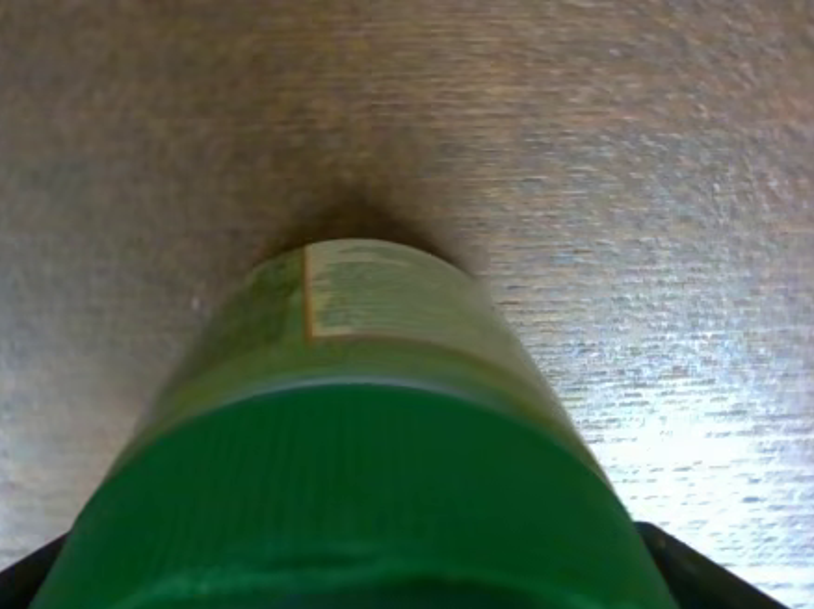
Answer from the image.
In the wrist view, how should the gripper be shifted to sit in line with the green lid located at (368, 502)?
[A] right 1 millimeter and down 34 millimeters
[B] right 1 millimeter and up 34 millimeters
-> B
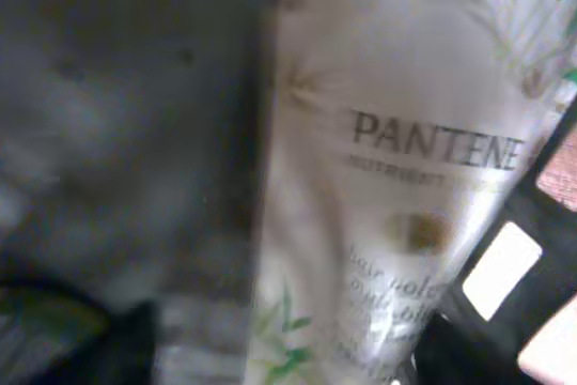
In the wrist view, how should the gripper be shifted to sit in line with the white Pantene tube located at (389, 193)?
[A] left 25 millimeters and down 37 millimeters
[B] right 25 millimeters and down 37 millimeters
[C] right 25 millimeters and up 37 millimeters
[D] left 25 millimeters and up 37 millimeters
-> C
